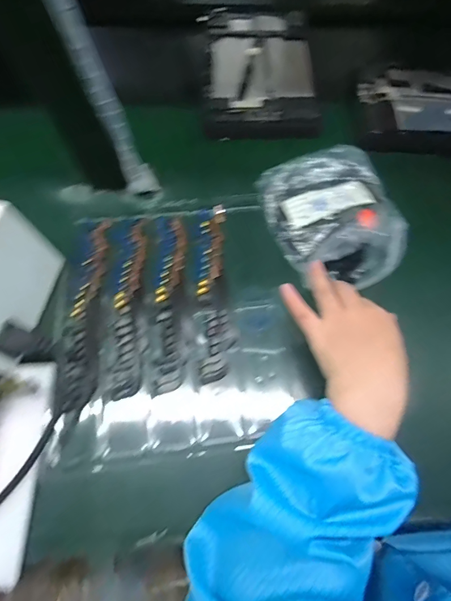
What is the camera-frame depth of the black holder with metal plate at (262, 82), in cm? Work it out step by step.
Edges: (260, 12), (260, 138)
Actual size across the view ≈ 17.9 cm
Apparent size = 138 − 12 = 126 px
Focal length ≈ 380 px
Distance from the camera = focal length × actual size / apparent size = 380 × 17.9 / 126 = 54.0 cm
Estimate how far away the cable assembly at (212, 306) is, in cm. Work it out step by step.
Edges: (209, 210), (216, 382)
Actual size across the view ≈ 17.9 cm
Apparent size = √((216 − 209)² + (382 − 210)²) = 172 px
Distance from the camera = focal length × actual size / apparent size = 380 × 17.9 / 172 = 39.5 cm
